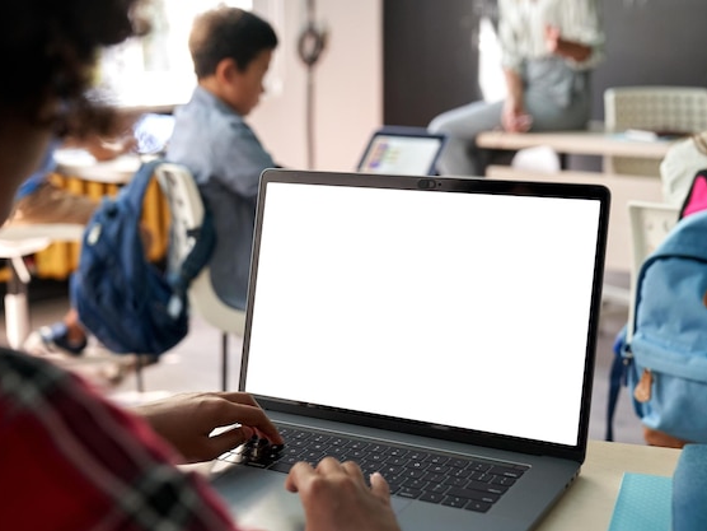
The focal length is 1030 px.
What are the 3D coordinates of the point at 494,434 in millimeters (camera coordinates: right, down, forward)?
(136, 164, 994)

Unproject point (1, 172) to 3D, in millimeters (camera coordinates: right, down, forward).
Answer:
(-168, -44, 489)

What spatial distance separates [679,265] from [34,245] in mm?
2228

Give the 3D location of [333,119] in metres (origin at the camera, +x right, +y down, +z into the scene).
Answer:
(-0.11, -0.83, 5.84)

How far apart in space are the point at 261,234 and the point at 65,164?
275 cm

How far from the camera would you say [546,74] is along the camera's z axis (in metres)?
4.42

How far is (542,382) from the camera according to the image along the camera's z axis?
0.98 metres

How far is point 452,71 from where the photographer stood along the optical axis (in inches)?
236

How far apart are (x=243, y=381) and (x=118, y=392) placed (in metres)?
2.39

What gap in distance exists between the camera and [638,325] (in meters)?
1.66

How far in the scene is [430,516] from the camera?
863mm

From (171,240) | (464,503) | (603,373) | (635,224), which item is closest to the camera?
(464,503)

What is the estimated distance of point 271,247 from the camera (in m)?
1.13

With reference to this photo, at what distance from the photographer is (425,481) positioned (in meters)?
0.93

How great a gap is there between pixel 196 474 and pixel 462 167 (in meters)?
4.18

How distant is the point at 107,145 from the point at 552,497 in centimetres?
50

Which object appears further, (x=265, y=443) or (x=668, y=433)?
(x=668, y=433)

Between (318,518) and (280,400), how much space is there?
0.37 metres

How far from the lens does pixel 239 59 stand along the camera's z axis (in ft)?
8.85

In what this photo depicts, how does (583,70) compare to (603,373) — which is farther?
(583,70)

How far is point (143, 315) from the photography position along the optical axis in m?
2.80

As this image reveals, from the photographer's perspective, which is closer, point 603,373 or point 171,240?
point 171,240

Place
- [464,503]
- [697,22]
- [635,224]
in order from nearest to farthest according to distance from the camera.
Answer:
[464,503] < [635,224] < [697,22]
